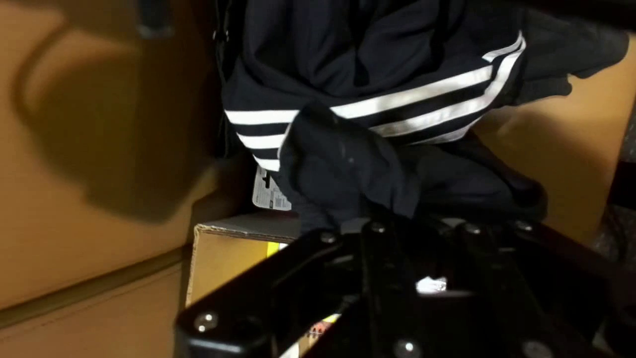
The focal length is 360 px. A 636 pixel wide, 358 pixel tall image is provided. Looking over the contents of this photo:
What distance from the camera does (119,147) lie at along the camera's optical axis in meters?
0.283

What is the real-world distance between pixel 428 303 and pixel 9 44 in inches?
10.14

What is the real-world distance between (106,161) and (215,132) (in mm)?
119

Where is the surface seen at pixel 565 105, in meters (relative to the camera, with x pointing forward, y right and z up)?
(0.462, 0.310, 0.095)

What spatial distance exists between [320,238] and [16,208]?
224 millimetres

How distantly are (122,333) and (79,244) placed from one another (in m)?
0.110

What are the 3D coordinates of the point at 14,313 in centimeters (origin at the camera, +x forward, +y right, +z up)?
(25.1, -21.0, -9.1)

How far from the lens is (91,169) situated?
268 millimetres

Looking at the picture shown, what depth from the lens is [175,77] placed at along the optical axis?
0.311 m

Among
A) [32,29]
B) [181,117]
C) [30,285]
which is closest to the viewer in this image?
[32,29]

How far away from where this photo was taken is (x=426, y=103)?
27.5cm

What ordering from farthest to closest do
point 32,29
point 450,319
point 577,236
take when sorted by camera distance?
point 577,236
point 32,29
point 450,319

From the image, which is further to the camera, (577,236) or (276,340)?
(577,236)

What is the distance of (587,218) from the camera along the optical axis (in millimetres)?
505

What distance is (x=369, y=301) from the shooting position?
0.281 ft

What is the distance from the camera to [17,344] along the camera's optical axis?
0.258m

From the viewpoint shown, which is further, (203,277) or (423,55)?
(203,277)

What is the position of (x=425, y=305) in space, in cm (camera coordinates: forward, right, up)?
(9.3, 2.7, -3.2)

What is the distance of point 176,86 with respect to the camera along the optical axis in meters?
0.315

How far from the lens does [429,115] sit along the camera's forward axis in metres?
0.275

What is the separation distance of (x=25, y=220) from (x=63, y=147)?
0.052m

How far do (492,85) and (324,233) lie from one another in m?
0.245

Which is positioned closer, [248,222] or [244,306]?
[244,306]
